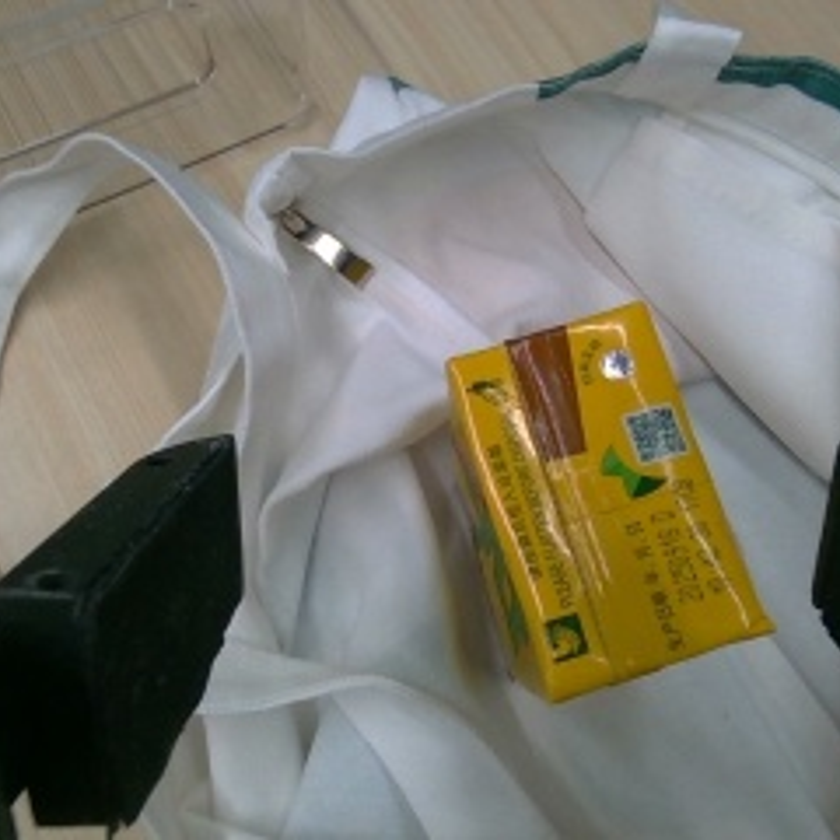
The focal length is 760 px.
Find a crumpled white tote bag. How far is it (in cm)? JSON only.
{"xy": [834, 264], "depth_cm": 23.0}
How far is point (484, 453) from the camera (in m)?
0.135
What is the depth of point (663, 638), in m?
0.125
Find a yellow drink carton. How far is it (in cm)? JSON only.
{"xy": [600, 502], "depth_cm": 13.1}
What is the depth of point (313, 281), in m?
0.232
